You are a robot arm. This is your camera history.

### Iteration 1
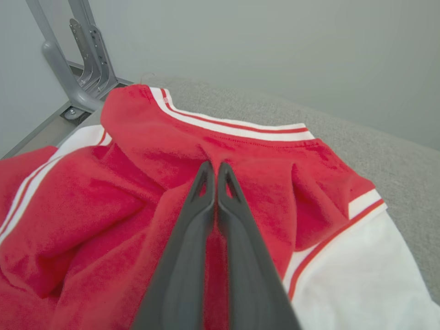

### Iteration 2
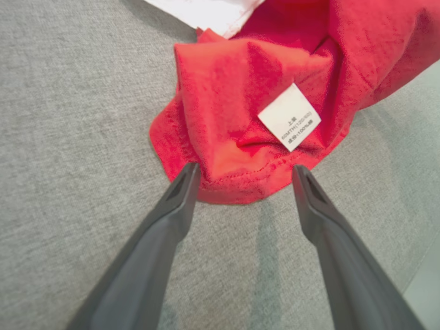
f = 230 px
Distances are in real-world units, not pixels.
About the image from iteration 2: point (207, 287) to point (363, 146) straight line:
17 cm
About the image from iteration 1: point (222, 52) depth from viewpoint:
41 cm
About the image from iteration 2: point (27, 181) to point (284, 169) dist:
13 cm
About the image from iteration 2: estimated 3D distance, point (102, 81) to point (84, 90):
1 cm
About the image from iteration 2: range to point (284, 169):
14 cm
